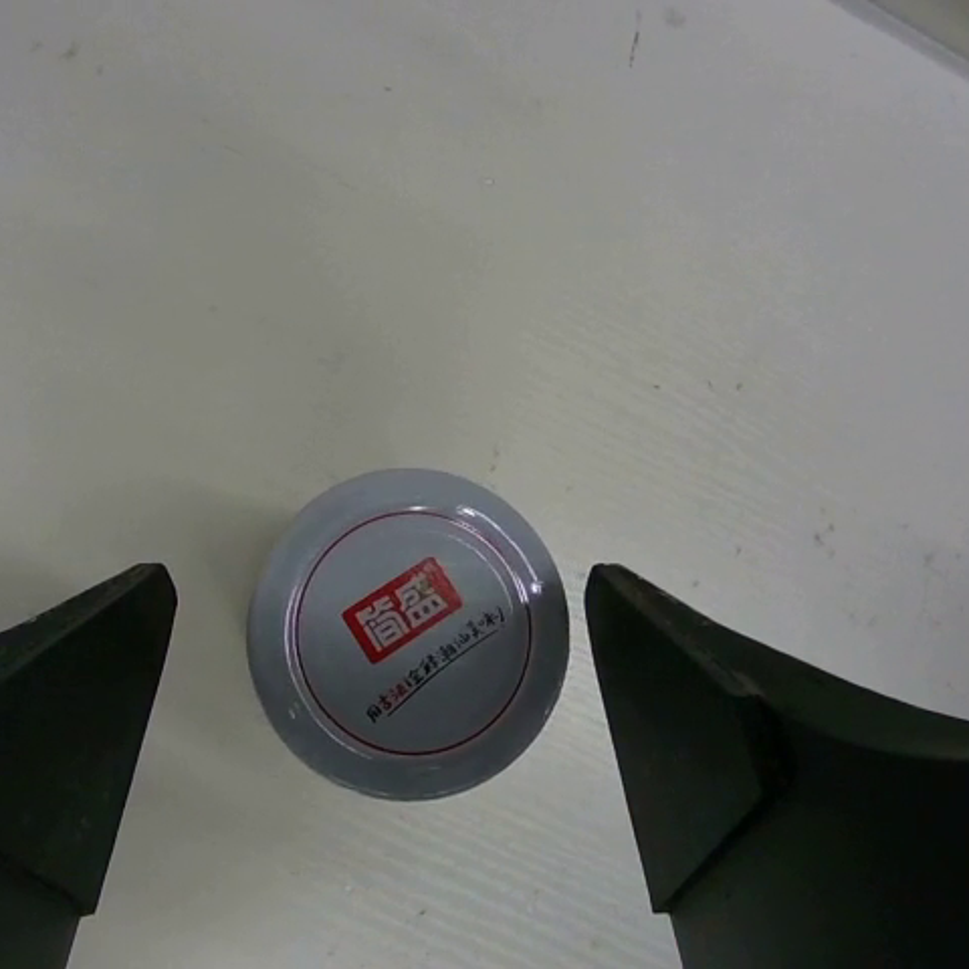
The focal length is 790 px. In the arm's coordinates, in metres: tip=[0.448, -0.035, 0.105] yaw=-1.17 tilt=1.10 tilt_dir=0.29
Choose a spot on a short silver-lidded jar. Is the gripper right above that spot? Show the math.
Short silver-lidded jar: pixel (406, 634)
Going straight down, the gripper lands at: (375, 583)
Gap right in the image ≈ 0.006 m
Gap up in the image ≈ -0.010 m
Image right, in the arm's axes = (cos(yaw), sin(yaw)) = (cos(-1.17), sin(-1.17)) = (0.390, -0.921)
Image up, in the arm's axes = (-sin(yaw), cos(yaw)) = (0.921, 0.390)
Move = gap right × image right + gap up × image up = 0.006 × (0.390, -0.921) + (-0.010) × (0.921, 0.390) = (-0.007, -0.009) m
New position = tip + move = (0.448, -0.035) + (-0.007, -0.009) = (0.441, -0.044) m
Length of the move = √((-0.007)² + (-0.009)²) = 0.011 m
Lined up (within 0.02 m)? 0.011 < 0.02, so yes
